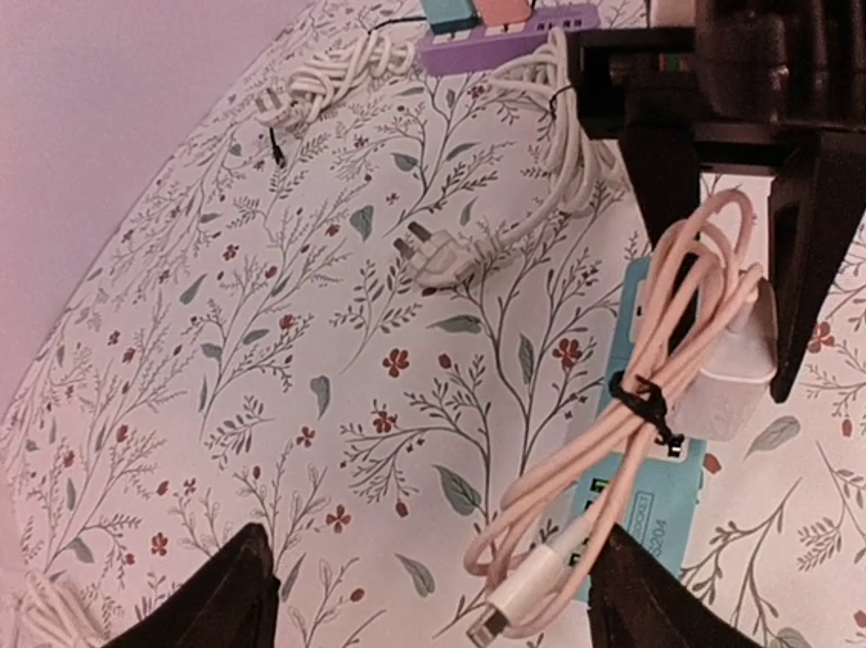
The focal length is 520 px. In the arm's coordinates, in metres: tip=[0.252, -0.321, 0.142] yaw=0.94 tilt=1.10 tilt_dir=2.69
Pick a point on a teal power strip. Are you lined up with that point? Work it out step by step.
Teal power strip: pixel (658, 521)
Going straight down, the gripper lands at: (540, 585)
Offset right in the picture ≈ 0.051 m
Offset up in the picture ≈ 0.018 m
Picture right, in the arm's axes = (cos(yaw), sin(yaw)) = (cos(0.94), sin(0.94)) = (0.590, 0.808)
Picture up, in the arm's axes = (-sin(yaw), cos(yaw)) = (-0.808, 0.590)
Move = offset right × picture right + offset up × picture up = 0.051 × (0.590, 0.808) + 0.018 × (-0.808, 0.590) = (0.016, 0.052) m
Goal = tip + move = (0.252, -0.321) + (0.016, 0.052) = (0.268, -0.269) m
Distance to move = √(0.016² + 0.052²) = 0.054 m
Lined up (within 0.02 m)? 0.054 ≥ 0.02, so no
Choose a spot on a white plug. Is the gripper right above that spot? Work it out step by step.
White plug: pixel (440, 261)
Going straight down, the gripper lands at: (540, 585)
Offset right in the picture ≈ -0.043 m
Offset up in the picture ≈ 0.188 m
Picture right, in the arm's axes = (cos(yaw), sin(yaw)) = (cos(0.94), sin(0.94)) = (0.590, 0.808)
Picture up, in the arm's axes = (-sin(yaw), cos(yaw)) = (-0.808, 0.590)
Move = offset right × picture right + offset up × picture up = -0.043 × (0.590, 0.808) + 0.188 × (-0.808, 0.590) = (-0.177, 0.076) m
Goal = tip + move = (0.252, -0.321) + (-0.177, 0.076) = (0.075, -0.245) m
Distance to move = √((-0.177)² + 0.076²) = 0.193 m
Lined up (within 0.02 m)? 0.193 ≥ 0.02, so no
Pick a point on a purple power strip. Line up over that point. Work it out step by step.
Purple power strip: pixel (482, 48)
Going straight down, the gripper lands at: (540, 585)
Offset right in the picture ≈ 0.003 m
Offset up in the picture ≈ 0.392 m
Picture right, in the arm's axes = (cos(yaw), sin(yaw)) = (cos(0.94), sin(0.94)) = (0.590, 0.808)
Picture up, in the arm's axes = (-sin(yaw), cos(yaw)) = (-0.808, 0.590)
Move = offset right × picture right + offset up × picture up = 0.003 × (0.590, 0.808) + 0.392 × (-0.808, 0.590) = (-0.315, 0.234) m
Goal = tip + move = (0.252, -0.321) + (-0.315, 0.234) = (-0.063, -0.087) m
Distance to move = √((-0.315)² + 0.234²) = 0.392 m
Lined up already (within 0.02 m)? 0.392 ≥ 0.02, so no
